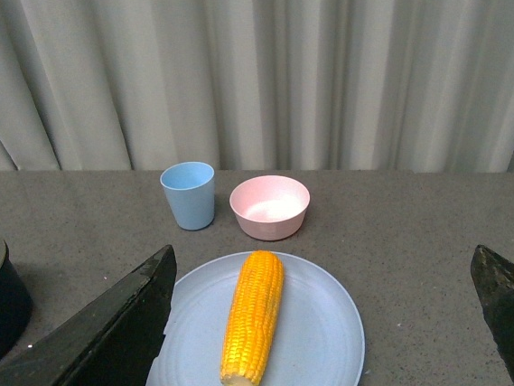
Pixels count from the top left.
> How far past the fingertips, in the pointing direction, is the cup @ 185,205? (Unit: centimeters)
34.5
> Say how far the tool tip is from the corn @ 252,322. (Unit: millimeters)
282
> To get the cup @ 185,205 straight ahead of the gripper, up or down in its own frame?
down
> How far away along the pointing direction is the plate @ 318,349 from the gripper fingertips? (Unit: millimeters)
153
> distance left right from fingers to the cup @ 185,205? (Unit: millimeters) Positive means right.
-155
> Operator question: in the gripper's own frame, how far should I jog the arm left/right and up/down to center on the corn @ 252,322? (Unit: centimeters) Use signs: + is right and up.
(-4.3, -23.2)
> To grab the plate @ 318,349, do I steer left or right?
right
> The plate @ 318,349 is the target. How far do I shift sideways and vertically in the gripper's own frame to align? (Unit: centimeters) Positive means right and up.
(2.3, -27.2)
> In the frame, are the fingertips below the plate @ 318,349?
no
